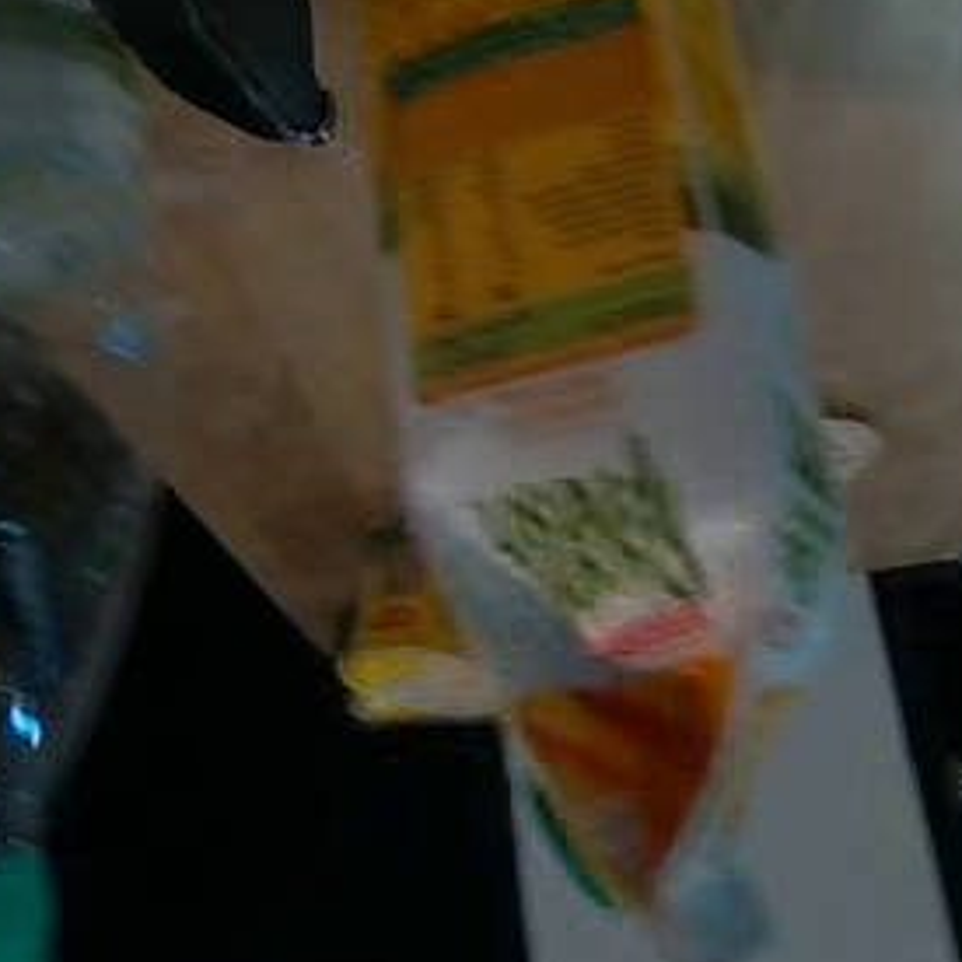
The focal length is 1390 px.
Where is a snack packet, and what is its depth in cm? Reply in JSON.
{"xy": [617, 487], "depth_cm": 23.1}
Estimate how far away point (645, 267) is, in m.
0.242
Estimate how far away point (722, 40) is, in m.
0.289
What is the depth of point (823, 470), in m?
0.265
